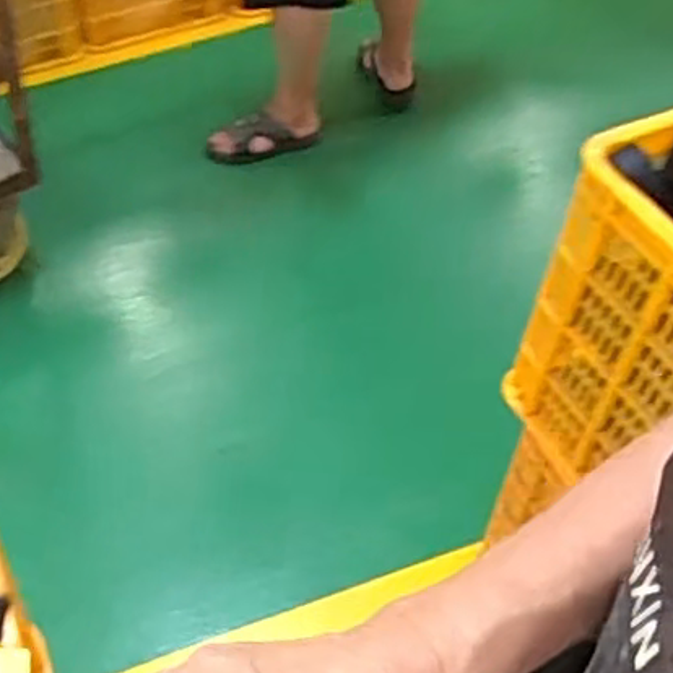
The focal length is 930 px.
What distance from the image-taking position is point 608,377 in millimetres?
1089

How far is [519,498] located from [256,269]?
869mm

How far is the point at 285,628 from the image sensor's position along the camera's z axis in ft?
4.645

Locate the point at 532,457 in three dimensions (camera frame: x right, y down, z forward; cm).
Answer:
(24.2, 15.9, 125.2)

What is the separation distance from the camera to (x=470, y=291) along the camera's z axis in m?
2.068

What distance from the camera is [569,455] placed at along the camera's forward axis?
3.888ft

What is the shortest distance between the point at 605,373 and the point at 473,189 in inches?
43.79

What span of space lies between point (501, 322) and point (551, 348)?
89.9 cm

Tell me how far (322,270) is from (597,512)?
165.8 cm

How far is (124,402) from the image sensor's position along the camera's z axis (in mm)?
1763

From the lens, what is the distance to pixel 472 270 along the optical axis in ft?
6.815

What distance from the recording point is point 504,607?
328 mm

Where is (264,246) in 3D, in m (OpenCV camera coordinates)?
(-0.160, -0.189, 1.999)

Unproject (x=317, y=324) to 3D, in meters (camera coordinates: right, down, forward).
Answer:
(-0.046, -0.022, 1.975)

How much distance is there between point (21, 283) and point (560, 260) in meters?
1.076

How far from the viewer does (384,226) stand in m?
2.055

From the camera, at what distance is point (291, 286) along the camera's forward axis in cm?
198.0
